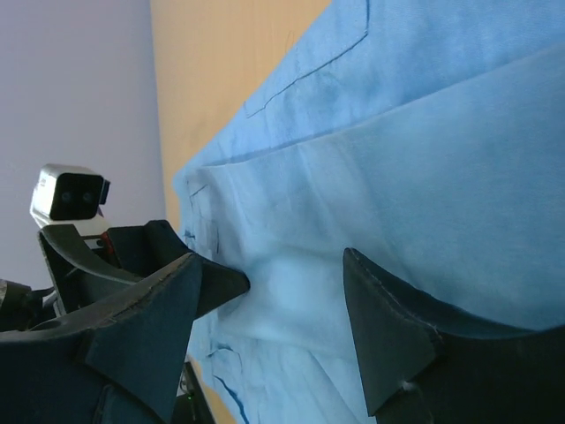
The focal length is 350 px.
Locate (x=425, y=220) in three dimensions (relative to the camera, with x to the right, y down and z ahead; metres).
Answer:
(0.043, 0.002, 0.106)

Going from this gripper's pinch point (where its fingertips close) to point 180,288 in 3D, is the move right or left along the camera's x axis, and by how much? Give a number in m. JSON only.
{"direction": "left", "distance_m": 0.030}

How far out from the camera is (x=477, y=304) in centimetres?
9.3

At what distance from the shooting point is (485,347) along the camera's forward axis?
0.147 ft

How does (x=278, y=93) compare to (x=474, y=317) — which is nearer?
(x=474, y=317)

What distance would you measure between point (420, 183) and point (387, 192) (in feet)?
0.05

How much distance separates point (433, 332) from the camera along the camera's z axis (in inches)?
2.50

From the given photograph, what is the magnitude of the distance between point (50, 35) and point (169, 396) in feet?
2.46

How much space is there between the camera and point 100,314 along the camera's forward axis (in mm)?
83

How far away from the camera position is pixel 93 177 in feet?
0.99

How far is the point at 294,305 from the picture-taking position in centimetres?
19.1

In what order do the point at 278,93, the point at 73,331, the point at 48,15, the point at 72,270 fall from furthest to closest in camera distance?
the point at 48,15, the point at 72,270, the point at 278,93, the point at 73,331

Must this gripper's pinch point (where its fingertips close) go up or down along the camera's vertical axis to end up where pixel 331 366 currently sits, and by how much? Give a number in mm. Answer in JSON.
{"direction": "down", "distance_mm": 53}

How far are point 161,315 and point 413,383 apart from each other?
0.229 feet

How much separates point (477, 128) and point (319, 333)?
0.12 m

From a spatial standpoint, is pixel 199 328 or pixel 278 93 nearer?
pixel 278 93

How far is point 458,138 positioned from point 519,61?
0.070 feet

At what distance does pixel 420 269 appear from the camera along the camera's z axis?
0.361 ft

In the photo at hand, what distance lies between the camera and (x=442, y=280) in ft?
0.34

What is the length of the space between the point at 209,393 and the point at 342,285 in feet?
1.35

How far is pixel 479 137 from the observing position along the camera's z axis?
3.46 inches

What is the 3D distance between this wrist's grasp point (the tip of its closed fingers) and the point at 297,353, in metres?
0.07

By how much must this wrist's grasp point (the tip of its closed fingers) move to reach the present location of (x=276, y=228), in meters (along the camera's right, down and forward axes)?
(0.001, -0.011, 0.048)

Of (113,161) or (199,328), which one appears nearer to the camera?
(199,328)

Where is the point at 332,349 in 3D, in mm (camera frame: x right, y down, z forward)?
(22, 62, 161)

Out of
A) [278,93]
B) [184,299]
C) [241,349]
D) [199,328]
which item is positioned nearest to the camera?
[184,299]

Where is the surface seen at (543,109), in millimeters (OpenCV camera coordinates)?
(56, -23, 75)
